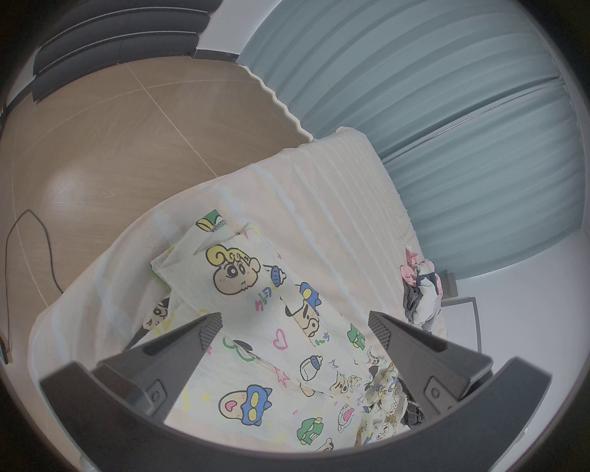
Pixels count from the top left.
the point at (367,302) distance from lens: 297 millimetres
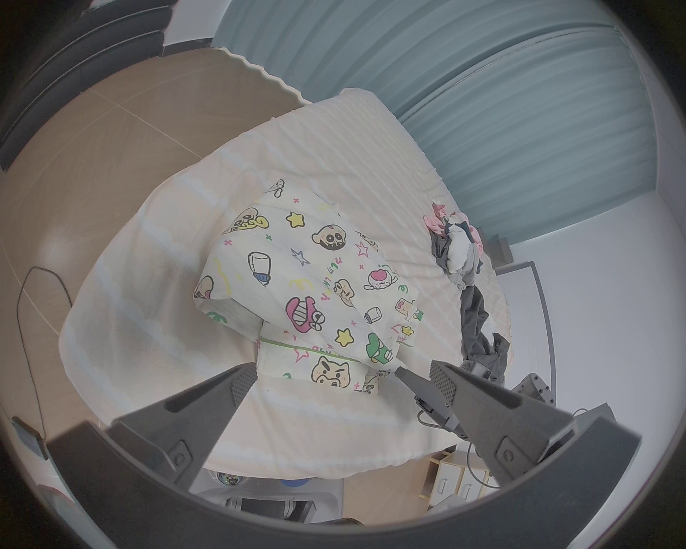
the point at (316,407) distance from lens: 200 millimetres
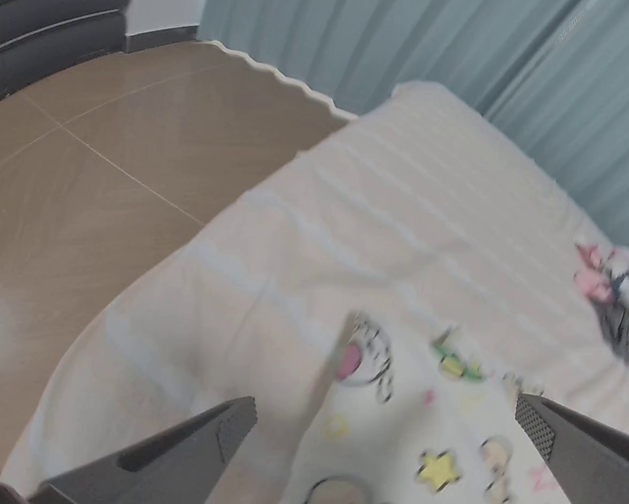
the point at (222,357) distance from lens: 153 millimetres
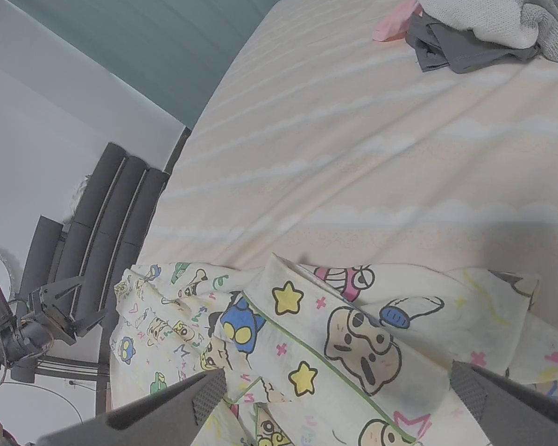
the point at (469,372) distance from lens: 59 millimetres
